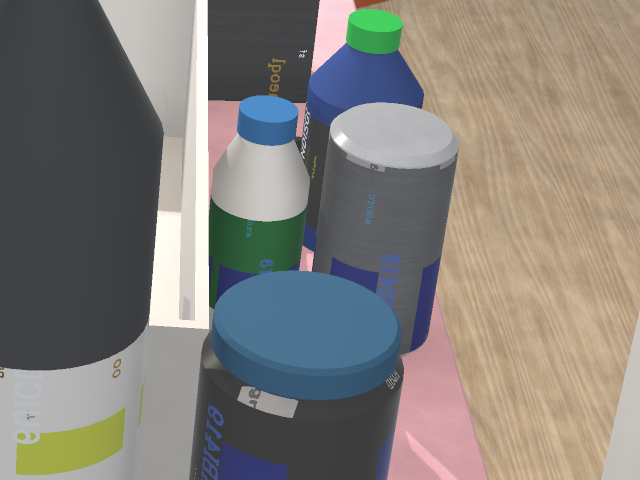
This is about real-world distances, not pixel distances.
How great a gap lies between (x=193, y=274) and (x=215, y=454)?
0.400 feet

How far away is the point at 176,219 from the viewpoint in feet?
3.673

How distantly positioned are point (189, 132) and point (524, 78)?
1.813m

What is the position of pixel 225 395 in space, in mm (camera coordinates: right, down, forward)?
(-36, 60, 751)

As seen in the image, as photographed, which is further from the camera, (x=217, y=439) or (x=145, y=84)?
(x=145, y=84)

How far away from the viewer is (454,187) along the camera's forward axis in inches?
99.40

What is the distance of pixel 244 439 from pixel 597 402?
1.423 metres

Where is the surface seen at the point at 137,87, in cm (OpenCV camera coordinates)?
(-6.5, -5.5, 69.9)

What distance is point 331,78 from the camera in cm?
107.0

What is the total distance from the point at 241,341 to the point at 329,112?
341 mm

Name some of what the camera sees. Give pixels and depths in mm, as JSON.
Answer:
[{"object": "bottle", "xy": [257, 198], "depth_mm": 978}]

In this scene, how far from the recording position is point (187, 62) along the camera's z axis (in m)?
1.181

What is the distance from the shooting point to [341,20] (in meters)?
1.396

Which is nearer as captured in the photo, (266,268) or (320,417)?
(320,417)

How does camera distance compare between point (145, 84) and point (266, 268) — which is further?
point (145, 84)

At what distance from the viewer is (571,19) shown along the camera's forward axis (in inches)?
119.93

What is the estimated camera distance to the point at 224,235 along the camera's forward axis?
99.5 cm

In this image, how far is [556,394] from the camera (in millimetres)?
2137
